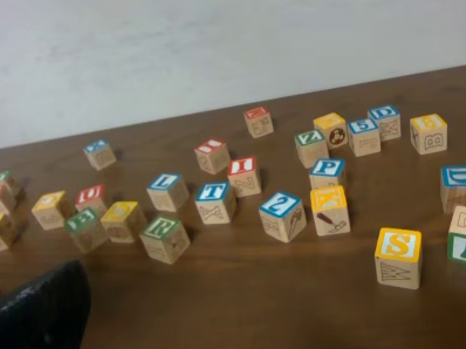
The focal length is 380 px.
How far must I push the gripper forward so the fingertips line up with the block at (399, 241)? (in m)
0.155 meters.
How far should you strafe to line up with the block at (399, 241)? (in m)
0.090 meters right.
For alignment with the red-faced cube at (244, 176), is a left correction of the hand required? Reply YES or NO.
YES.
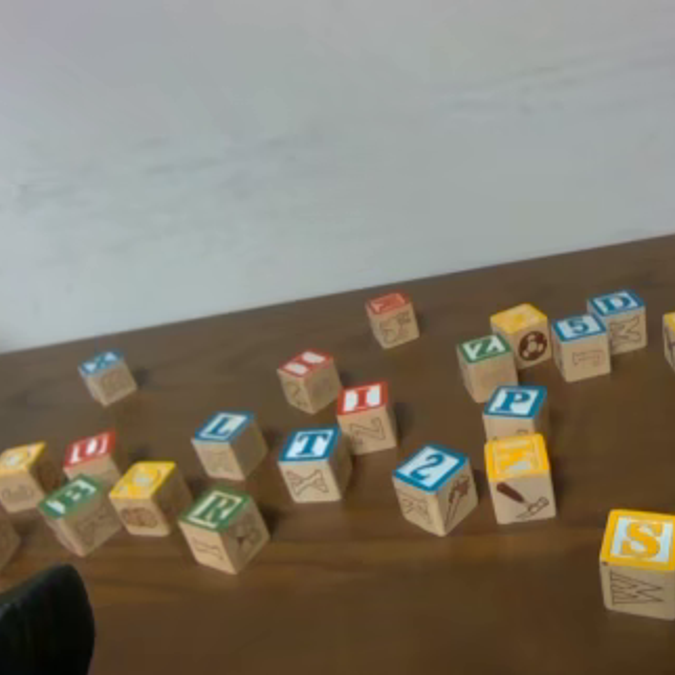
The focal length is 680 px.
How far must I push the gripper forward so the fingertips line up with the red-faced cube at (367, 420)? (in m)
0.284 meters.
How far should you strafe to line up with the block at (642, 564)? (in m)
0.085 meters right.
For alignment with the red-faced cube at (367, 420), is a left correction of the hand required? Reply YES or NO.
YES.
